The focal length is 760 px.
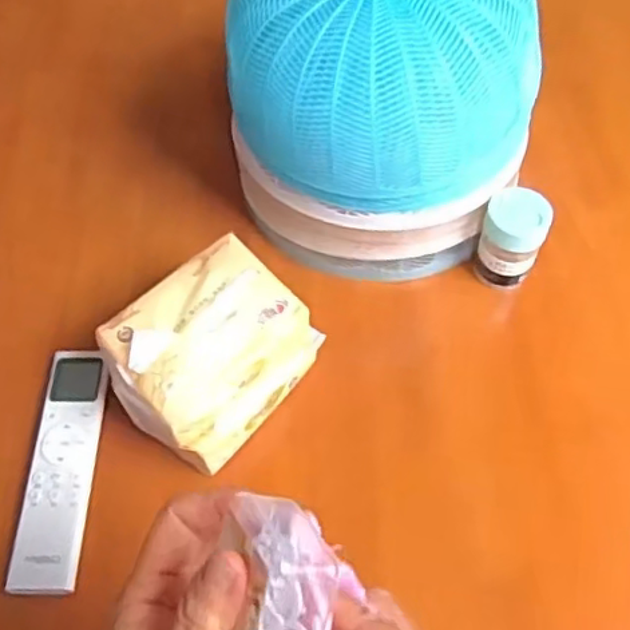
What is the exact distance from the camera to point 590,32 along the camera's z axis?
2.646 feet

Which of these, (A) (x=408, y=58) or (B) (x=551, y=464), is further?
(B) (x=551, y=464)

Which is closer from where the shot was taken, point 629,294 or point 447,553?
point 447,553

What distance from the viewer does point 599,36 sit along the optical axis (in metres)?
0.801

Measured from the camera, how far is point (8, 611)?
51.4 cm

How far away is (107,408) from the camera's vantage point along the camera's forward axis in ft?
1.882

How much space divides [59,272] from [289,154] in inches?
9.18

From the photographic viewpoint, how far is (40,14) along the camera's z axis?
81.1 cm

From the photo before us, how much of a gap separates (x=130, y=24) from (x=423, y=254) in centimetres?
44.2

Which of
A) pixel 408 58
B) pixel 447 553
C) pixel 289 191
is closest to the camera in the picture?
pixel 408 58

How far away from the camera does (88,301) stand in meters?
0.624

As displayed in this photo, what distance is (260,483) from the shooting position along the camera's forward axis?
0.557m

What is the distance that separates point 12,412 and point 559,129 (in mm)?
551

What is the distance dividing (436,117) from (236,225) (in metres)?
0.242

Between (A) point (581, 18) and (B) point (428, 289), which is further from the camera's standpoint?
(A) point (581, 18)

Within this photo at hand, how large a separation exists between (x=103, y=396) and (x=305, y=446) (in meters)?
0.156

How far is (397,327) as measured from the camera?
2.011 feet

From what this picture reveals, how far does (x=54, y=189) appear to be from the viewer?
0.679 metres

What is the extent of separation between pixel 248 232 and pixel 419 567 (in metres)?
0.311

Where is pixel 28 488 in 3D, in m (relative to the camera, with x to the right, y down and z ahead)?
(-0.201, 0.121, 0.540)

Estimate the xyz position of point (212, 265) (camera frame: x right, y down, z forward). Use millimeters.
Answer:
(-74, -36, 541)

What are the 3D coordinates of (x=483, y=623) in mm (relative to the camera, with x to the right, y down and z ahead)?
(111, 203, 518)

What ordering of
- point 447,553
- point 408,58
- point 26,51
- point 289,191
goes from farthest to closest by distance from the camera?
point 26,51 → point 289,191 → point 447,553 → point 408,58
